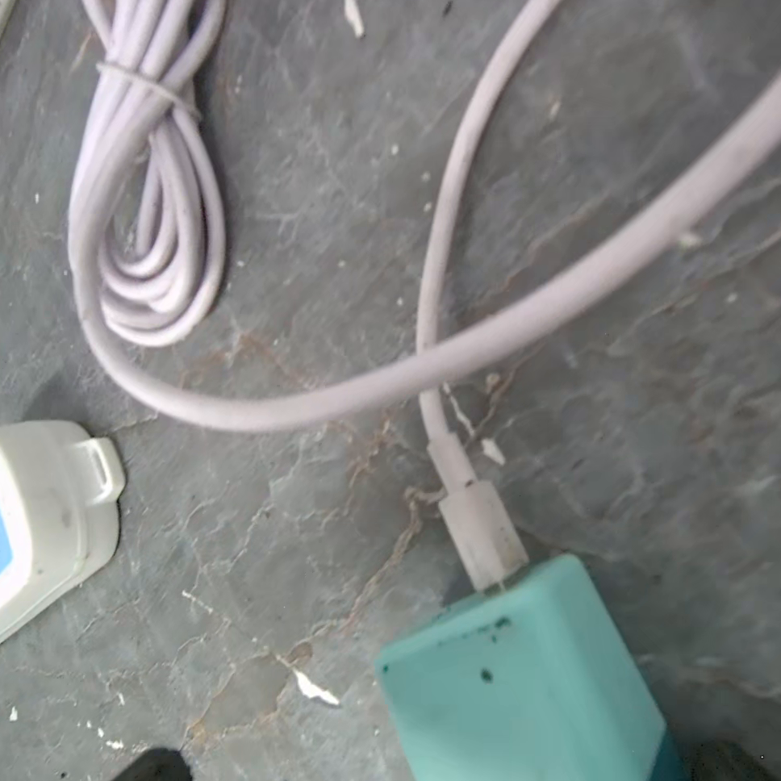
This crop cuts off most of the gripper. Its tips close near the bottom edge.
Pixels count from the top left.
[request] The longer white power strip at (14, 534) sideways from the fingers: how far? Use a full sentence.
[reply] With respect to the gripper tips, the lateral displacement of the longer white power strip at (14, 534) is 134 millimetres to the left.
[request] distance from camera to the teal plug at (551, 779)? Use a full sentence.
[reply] Seen from the camera, the teal plug at (551, 779) lies at a depth of 84 millimetres.
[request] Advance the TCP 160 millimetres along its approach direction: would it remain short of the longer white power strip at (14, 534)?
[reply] Nope
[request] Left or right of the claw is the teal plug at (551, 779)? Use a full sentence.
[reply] The lateral correction needed for the teal plug at (551, 779) is to the right.
